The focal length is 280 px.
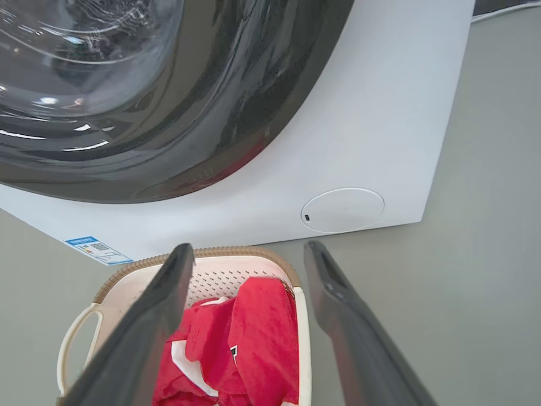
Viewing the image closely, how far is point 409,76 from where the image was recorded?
0.235 metres

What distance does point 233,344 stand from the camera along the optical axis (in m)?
0.317

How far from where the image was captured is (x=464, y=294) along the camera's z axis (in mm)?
373

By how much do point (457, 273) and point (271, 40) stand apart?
38.6 cm

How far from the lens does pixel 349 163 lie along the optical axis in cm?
32.6

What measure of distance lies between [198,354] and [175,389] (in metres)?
0.064

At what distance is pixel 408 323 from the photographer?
1.218ft

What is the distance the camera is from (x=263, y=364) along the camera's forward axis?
0.996ft

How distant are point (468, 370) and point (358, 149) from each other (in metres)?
0.287

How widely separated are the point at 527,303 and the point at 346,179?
0.265m

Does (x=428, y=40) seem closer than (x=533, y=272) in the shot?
Yes

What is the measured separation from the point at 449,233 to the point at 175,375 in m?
0.430

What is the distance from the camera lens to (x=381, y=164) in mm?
328

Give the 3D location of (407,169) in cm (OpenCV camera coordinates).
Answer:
(16.1, -3.9, 33.8)

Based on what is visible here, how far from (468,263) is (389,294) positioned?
0.374 feet

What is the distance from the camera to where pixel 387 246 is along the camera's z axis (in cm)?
43.3

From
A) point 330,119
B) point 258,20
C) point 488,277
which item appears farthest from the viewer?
point 488,277

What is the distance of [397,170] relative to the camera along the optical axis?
13.36 inches

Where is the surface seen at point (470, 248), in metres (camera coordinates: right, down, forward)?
(0.276, 0.064, 0.400)

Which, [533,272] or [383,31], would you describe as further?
[533,272]

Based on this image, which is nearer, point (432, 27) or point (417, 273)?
point (432, 27)

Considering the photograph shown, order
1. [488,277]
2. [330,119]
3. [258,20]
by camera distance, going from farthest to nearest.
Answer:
[488,277] → [330,119] → [258,20]

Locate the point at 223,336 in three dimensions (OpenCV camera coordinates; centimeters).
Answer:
(-6.1, 17.3, 35.0)
